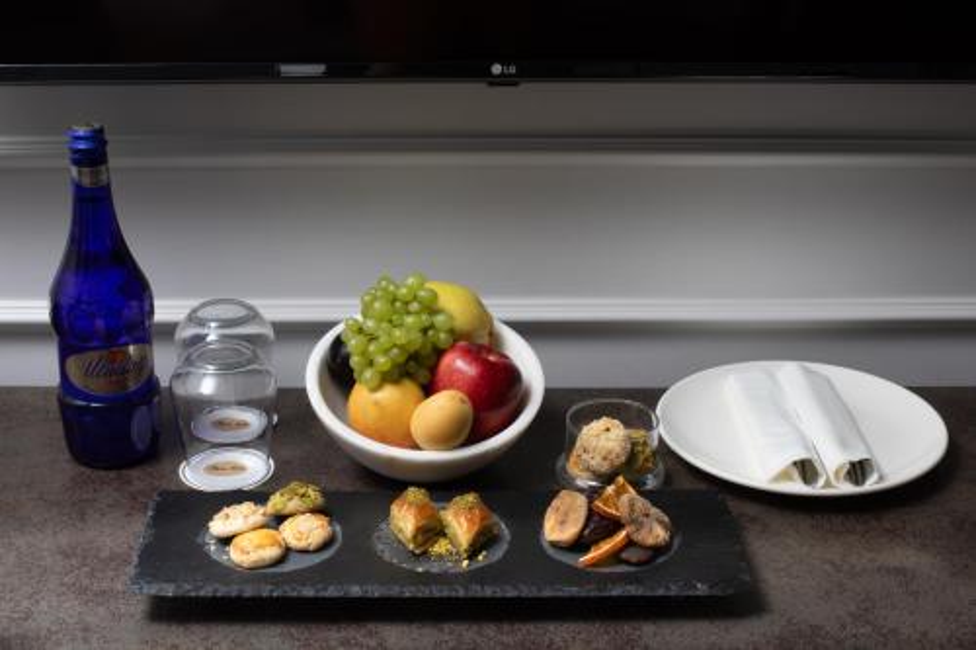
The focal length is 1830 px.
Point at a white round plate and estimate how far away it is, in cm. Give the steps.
Position in the image: (865, 397)
Edge pixels: (660, 420), (947, 434)
Size in pixels = √((947 − 660)² + (434 − 420)²) = 287 px
Physical size ≈ 25.7 cm
Depth = focal length × physical size ÷ size in pixels = 1830 × 25.7 ÷ 287 = 163.9 cm
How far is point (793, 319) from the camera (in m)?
1.809
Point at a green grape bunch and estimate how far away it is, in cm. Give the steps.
Position in the image: (397, 332)
Edge pixels: (364, 383), (426, 278)
Size in pixels = √((426 − 364)² + (383 − 278)²) = 122 px
Physical size ≈ 10.3 cm
Depth = focal length × physical size ÷ size in pixels = 1830 × 10.3 ÷ 122 = 154.5 cm
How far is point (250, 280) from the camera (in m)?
1.774
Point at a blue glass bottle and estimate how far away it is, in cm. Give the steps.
Position in the image: (102, 325)
Edge pixels: (86, 125), (114, 465)
Size in pixels = √((114 − 86)² + (465 − 125)²) = 341 px
Physical size ≈ 28.8 cm
Depth = focal length × physical size ÷ size in pixels = 1830 × 28.8 ÷ 341 = 154.6 cm
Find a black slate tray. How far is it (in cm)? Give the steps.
Position in the image: (383, 578)
Edge pixels: (137, 561), (746, 561)
Size in pixels = 746 − 137 = 609 px
Physical size ≈ 47.6 cm
Depth = focal length × physical size ÷ size in pixels = 1830 × 47.6 ÷ 609 = 143.0 cm
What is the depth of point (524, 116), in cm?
171.8
